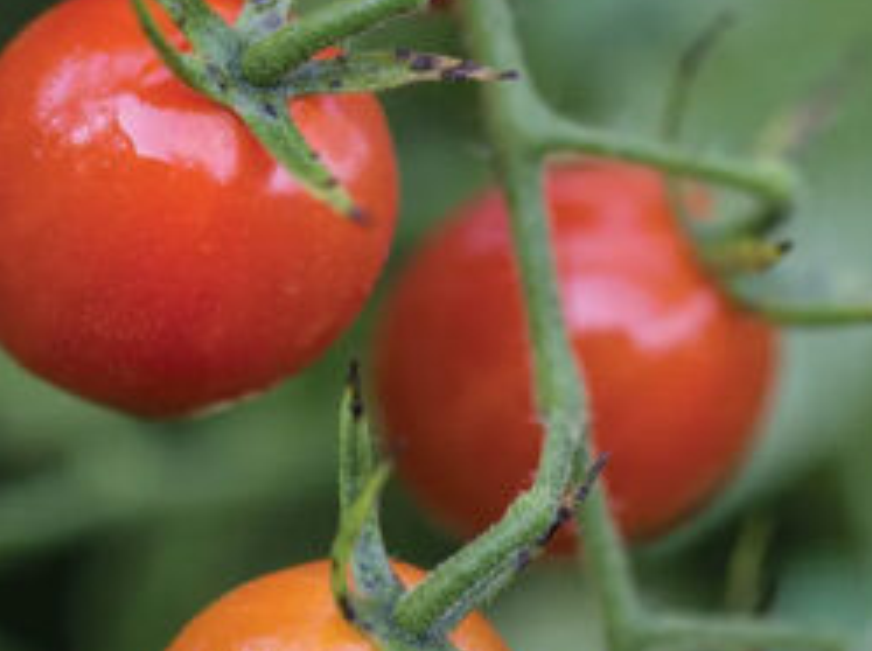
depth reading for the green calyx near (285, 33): 22.5 cm
